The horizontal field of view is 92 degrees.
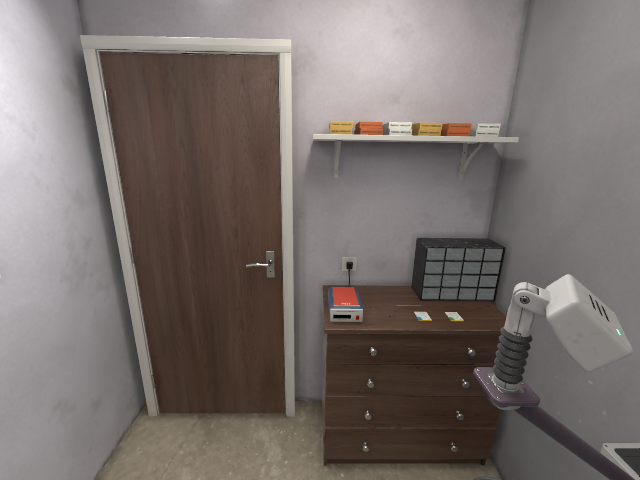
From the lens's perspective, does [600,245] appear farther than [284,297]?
No

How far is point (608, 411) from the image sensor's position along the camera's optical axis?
100.7cm

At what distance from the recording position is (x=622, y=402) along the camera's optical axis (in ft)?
3.156

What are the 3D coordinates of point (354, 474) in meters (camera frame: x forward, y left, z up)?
(1.582, -0.177, -1.203)

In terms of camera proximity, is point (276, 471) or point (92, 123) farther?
point (276, 471)

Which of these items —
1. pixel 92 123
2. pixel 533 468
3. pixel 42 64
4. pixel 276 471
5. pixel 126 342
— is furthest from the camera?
pixel 126 342

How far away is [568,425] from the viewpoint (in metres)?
1.164

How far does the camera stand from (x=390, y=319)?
144.1 cm

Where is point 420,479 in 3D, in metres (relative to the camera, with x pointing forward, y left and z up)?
(1.563, -0.509, -1.214)

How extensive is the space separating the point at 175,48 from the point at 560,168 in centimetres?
167.2

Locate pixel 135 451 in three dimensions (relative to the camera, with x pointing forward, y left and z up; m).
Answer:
(1.684, 1.007, -1.154)

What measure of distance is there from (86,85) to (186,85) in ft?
1.630

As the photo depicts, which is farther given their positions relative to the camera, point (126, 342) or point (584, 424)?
point (126, 342)

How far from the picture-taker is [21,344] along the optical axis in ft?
3.741

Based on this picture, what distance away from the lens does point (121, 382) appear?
1736mm

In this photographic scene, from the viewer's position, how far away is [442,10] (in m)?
1.413

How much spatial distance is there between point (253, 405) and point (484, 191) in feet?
6.035

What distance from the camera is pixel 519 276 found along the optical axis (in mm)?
1452

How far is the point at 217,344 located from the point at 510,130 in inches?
76.14

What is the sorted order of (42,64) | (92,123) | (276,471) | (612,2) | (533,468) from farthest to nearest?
1. (276,471)
2. (92,123)
3. (533,468)
4. (42,64)
5. (612,2)

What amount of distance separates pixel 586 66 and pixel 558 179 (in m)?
0.399

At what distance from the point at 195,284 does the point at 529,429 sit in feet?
5.717

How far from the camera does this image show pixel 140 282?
166.5cm
